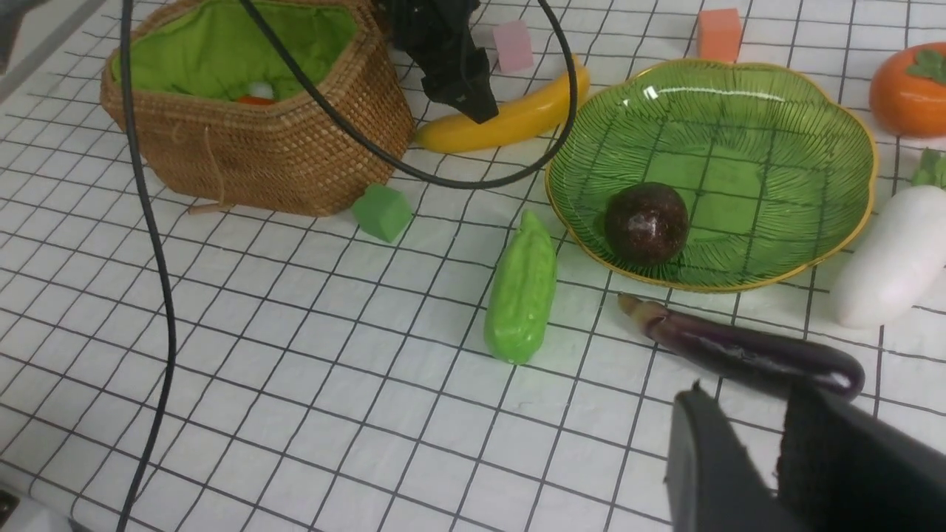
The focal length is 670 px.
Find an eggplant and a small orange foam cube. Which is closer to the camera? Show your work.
Eggplant: pixel (766, 360), depth ≈ 43.7 cm
Small orange foam cube: pixel (711, 41), depth ≈ 63.1 cm
Compare the depths: 43.7 < 63.1
Closer to the camera: eggplant
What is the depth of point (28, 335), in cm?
63.1
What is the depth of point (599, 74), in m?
0.685
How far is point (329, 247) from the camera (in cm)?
61.4
